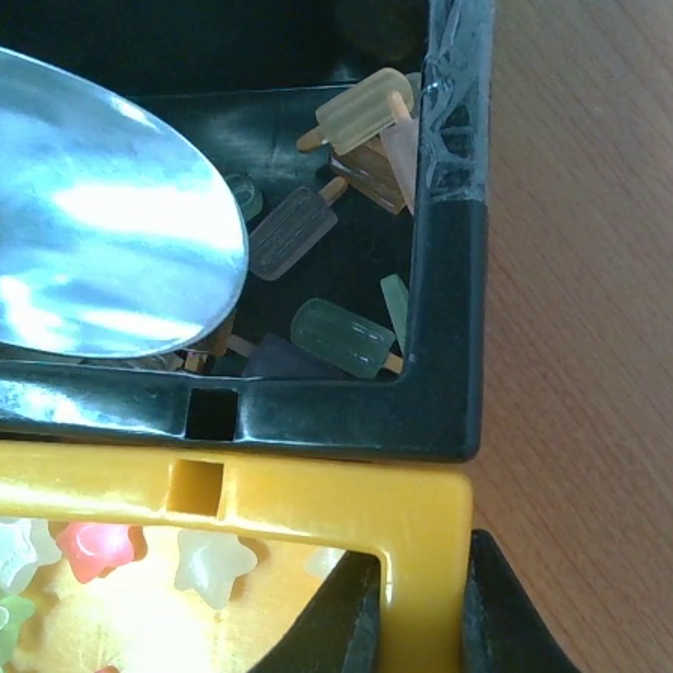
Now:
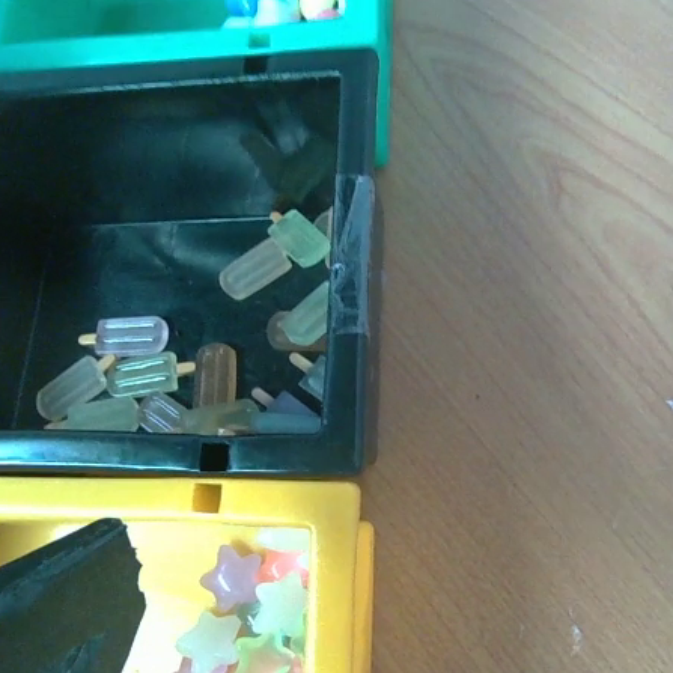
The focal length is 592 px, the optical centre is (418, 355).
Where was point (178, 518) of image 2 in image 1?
moved
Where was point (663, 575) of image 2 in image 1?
out of view
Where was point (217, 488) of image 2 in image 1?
moved
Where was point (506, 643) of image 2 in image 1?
out of view
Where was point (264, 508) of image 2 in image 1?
moved
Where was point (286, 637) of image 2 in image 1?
out of view
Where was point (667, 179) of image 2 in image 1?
out of view
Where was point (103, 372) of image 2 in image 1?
hidden
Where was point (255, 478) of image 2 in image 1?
moved
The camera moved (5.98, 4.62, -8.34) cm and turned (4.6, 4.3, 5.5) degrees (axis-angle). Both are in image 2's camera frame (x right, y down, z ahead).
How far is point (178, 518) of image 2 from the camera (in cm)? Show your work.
In image 1: it moved, so can't triangulate
Depth by eye ≈ 13.6 cm
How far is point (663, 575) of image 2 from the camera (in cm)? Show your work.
In image 1: out of view, so can't triangulate
Depth by eye ≈ 19.2 cm
